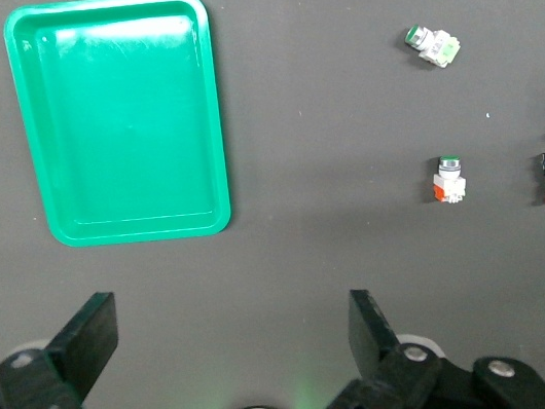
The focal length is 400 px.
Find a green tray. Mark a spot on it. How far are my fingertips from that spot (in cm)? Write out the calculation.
Where the fingertips would meet: at (234, 317), depth ≈ 16.4 cm
Green tray: at (113, 72), depth ≈ 54.7 cm
Forward = object depth - fingertip depth = 54.7 - 16.4 = 38.3 cm
Right of the fingertips ≈ -19.0 cm
Down from the fingertips ≈ -19.2 cm
Total distance = √(forward² + right² + down²) = √(38.3² + (-19.0)² + (-19.2)²) = 46.9 cm
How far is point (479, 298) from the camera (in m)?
0.638
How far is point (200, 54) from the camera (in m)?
0.525
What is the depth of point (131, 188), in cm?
58.7
